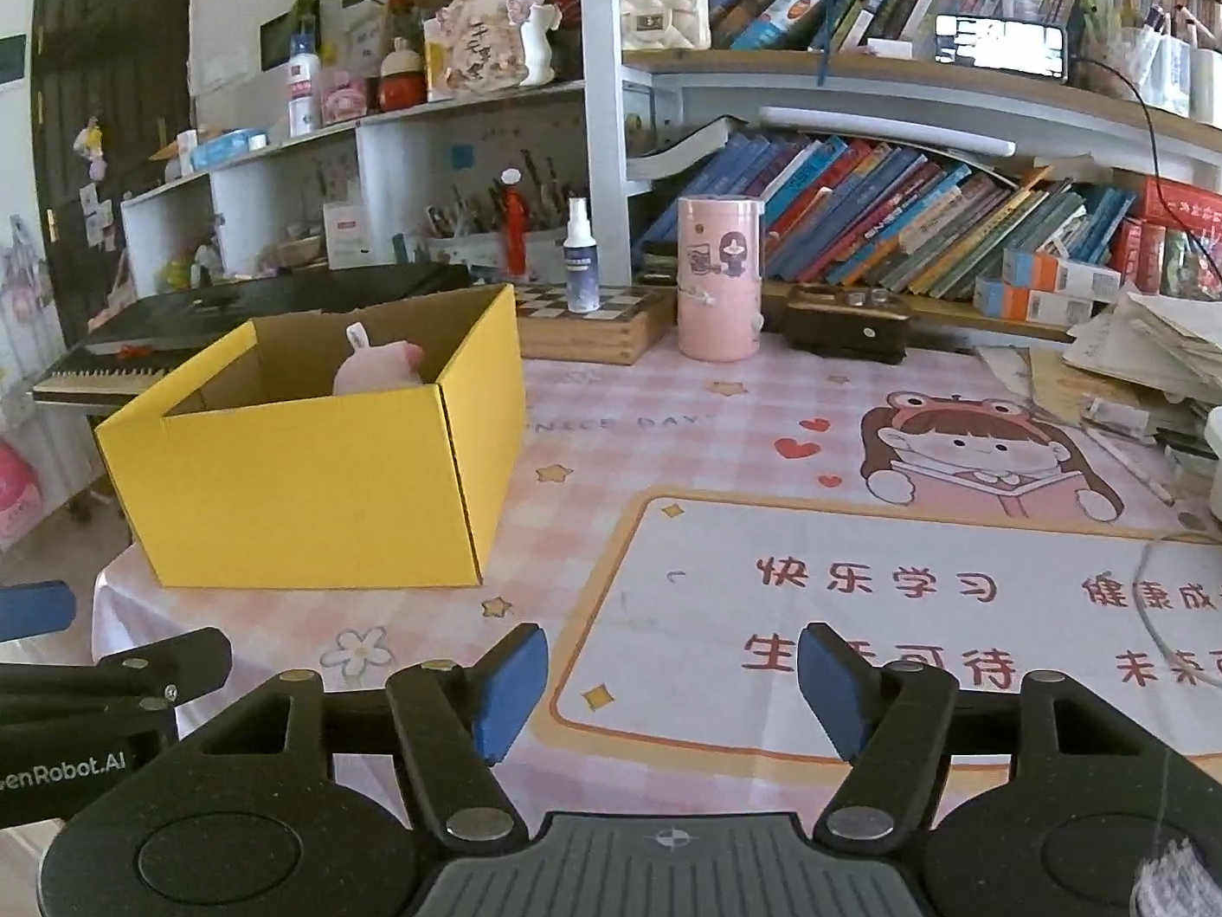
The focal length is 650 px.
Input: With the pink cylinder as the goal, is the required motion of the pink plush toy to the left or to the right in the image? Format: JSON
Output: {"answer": "right"}
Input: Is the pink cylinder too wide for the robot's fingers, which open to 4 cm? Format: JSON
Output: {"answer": true}
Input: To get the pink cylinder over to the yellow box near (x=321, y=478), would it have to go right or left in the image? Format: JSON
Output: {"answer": "left"}
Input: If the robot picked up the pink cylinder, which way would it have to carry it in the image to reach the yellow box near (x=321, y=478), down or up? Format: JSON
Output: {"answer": "down"}
